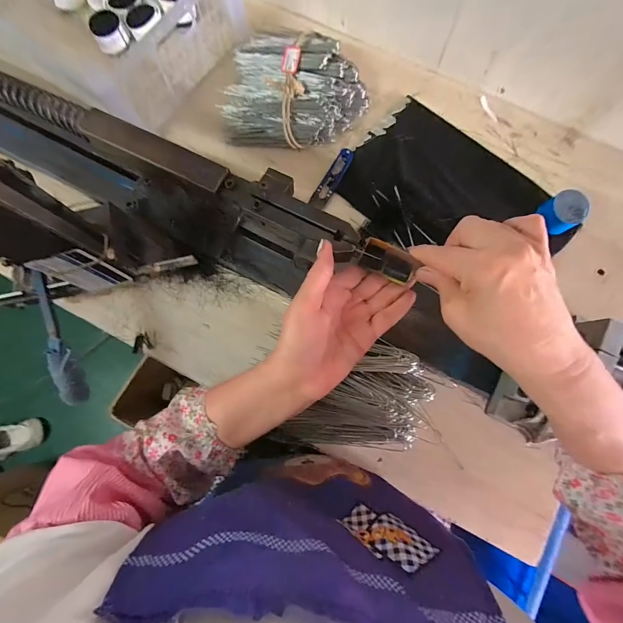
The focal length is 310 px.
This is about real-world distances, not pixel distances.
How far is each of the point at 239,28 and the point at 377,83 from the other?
0.239 meters

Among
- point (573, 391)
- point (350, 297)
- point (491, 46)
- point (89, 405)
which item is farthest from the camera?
point (89, 405)

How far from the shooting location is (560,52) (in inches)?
16.60

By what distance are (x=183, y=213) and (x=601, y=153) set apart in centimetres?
60.9

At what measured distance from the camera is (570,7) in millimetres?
390

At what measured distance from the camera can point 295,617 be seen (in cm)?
15.7

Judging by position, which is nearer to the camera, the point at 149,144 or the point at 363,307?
the point at 363,307

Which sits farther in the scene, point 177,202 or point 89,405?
point 89,405

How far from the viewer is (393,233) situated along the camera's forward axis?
45.1cm

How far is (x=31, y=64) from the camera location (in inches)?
18.87

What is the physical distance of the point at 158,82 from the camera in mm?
446

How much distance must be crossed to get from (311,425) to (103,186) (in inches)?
16.14

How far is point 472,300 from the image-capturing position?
0.215 m

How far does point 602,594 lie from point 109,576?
1.117ft

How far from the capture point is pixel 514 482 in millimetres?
404

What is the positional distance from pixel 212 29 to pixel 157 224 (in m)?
0.314

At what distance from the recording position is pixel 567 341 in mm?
200

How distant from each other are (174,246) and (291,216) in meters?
0.228

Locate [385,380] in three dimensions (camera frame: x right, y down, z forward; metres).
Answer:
(0.090, 0.085, 0.385)

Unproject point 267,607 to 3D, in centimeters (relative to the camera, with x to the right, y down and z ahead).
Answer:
(-2.3, 15.4, 16.1)

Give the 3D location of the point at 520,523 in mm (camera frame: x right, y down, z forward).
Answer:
(265, 269, 397)

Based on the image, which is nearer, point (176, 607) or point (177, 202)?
point (176, 607)

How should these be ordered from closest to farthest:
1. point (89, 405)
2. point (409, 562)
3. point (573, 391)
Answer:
point (573, 391) → point (409, 562) → point (89, 405)
